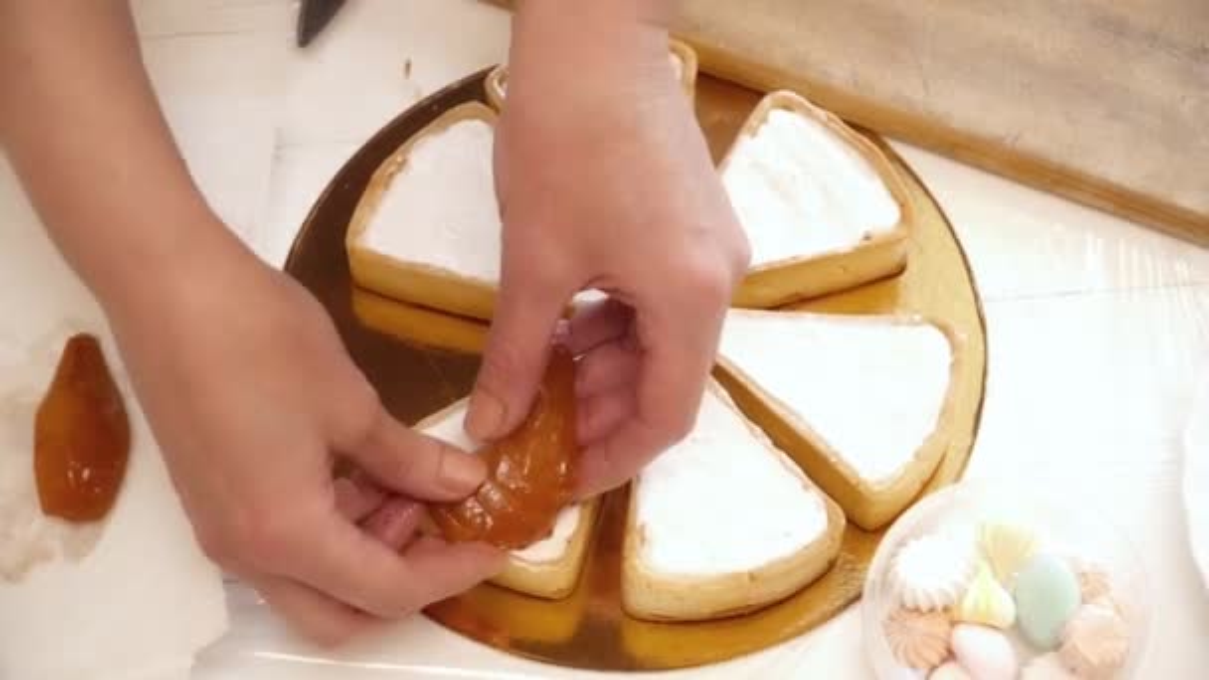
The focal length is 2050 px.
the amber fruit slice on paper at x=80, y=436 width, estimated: 36 millimetres.
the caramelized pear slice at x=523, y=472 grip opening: 37 millimetres.
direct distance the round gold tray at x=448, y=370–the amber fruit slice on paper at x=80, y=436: 145 millimetres.
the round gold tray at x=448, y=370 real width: 280 millimetres.
